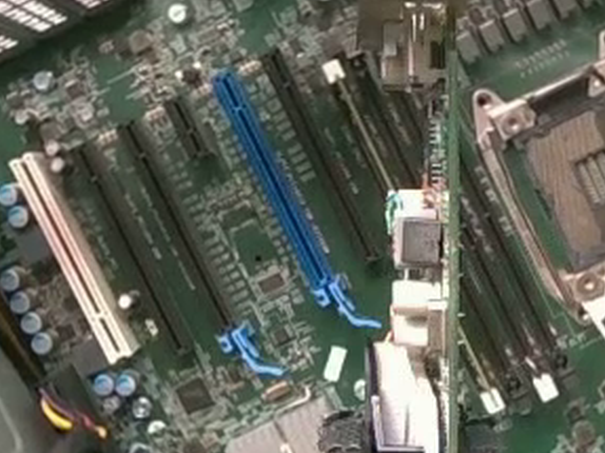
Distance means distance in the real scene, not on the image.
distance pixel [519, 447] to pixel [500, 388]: 3 centimeters
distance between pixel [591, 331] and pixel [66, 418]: 20 centimeters
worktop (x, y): not in the image
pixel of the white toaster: not in this picture
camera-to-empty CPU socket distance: 32 centimeters
